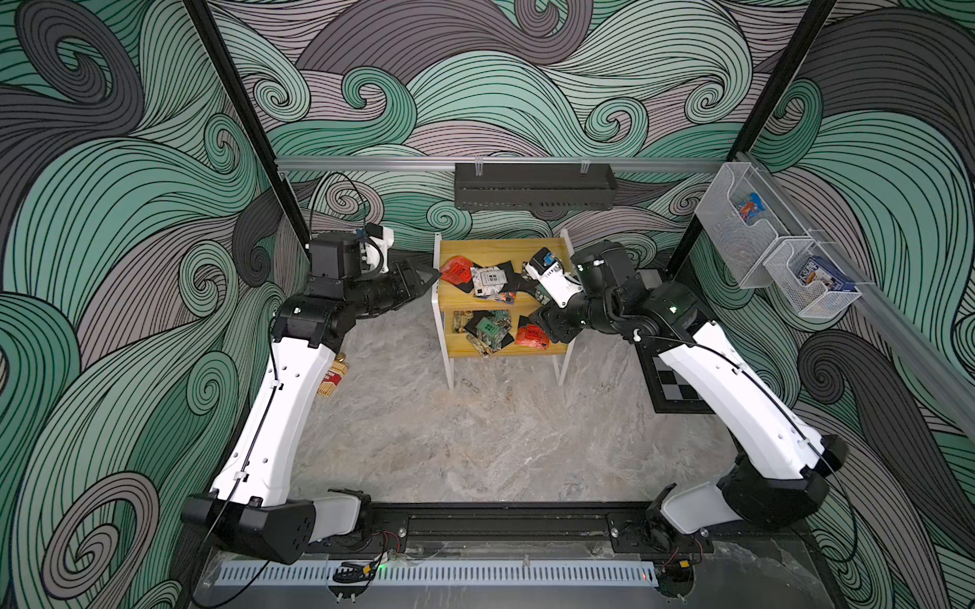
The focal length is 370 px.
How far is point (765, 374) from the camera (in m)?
0.878
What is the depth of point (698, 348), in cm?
41.4
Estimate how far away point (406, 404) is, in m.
0.934
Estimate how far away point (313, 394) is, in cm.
45.6
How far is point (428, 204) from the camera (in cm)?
110.0
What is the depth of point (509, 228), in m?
1.156
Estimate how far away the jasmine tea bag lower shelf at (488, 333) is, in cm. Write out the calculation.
Edge pixels: (466, 333), (511, 333)
Physical size ~ 10.6 cm
Size in the image = 511 - 466 = 45 px
Depth = focal length * physical size / size in the image = 370 * 10.6 / 45 = 87.2 cm
